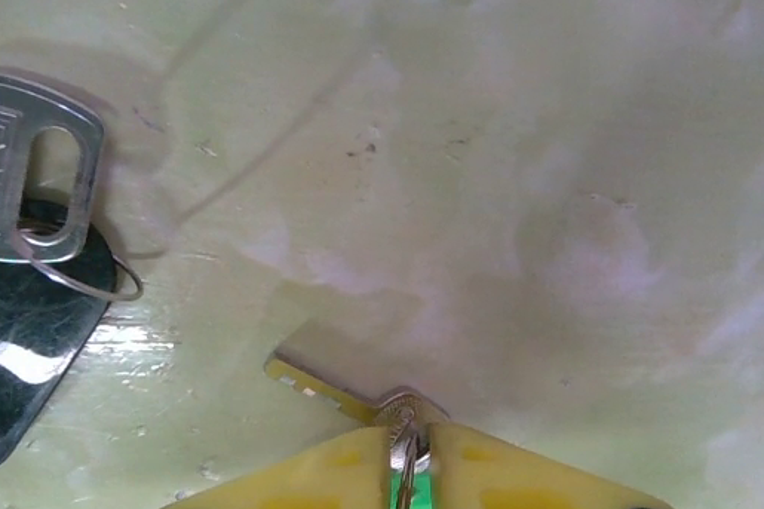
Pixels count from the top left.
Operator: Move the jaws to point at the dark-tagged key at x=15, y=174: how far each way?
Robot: 5.4 centimetres left; 4.6 centimetres up
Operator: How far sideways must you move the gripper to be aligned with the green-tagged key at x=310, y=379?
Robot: 1.7 centimetres left
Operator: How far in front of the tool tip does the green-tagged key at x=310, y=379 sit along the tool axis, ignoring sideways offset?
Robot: About 0.9 centimetres
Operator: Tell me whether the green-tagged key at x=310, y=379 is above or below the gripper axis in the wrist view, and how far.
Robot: 0.8 centimetres up
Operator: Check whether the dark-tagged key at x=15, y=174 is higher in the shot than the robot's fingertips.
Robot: Yes
